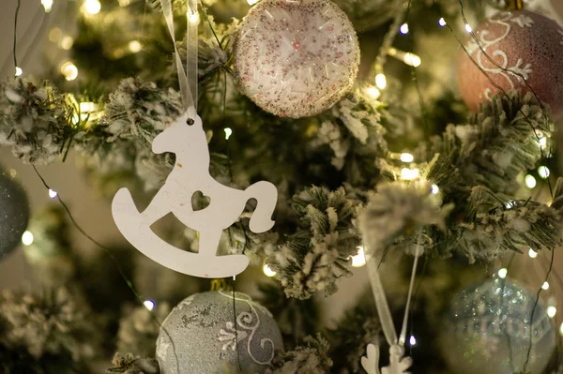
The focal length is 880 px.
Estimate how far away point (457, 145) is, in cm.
60.0
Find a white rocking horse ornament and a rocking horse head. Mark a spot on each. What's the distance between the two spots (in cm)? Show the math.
White rocking horse ornament: pixel (183, 208), depth ≈ 54.2 cm
Rocking horse head: pixel (184, 139), depth ≈ 54.1 cm
Difference across the image ≈ 4.3 cm
Depth difference = 54.2 − 54.1 = 0.1 cm
Total distance = √(difference across the image² + depth difference²) = √(4.3² + 0.1²) = 4.3 cm
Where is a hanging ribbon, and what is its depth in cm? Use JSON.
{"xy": [381, 300], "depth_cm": 53.2}
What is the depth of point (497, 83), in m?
0.588
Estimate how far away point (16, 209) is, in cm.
60.6
